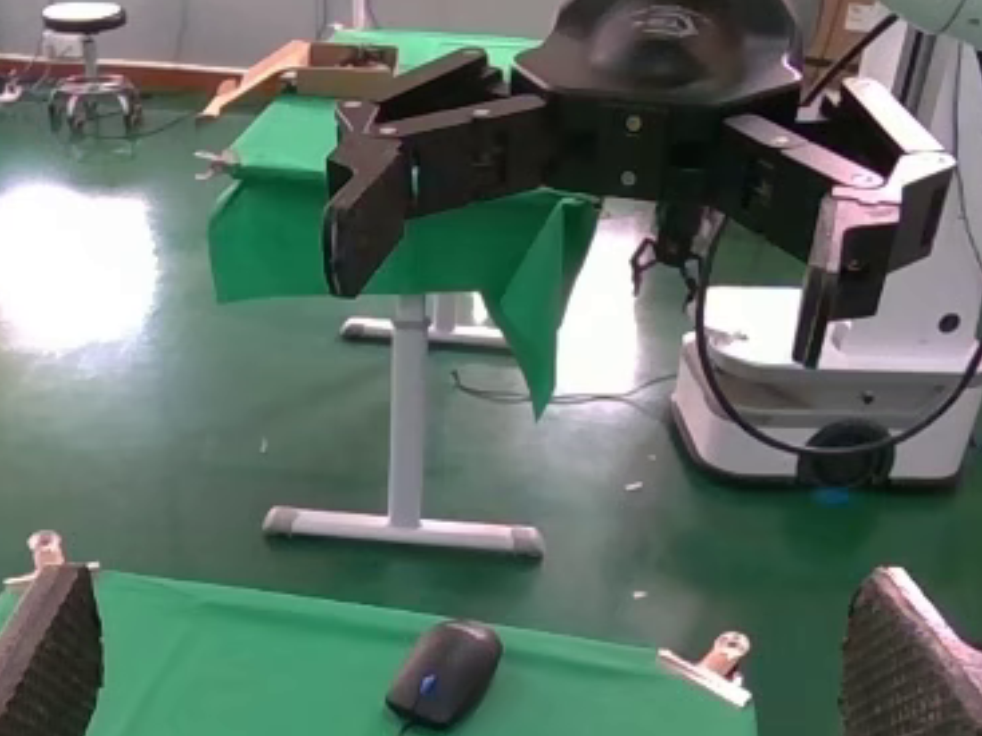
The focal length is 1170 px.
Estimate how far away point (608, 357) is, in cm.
322.7
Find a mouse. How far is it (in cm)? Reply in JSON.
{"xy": [450, 665], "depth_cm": 84.6}
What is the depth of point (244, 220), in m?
1.85
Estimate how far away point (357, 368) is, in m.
3.20
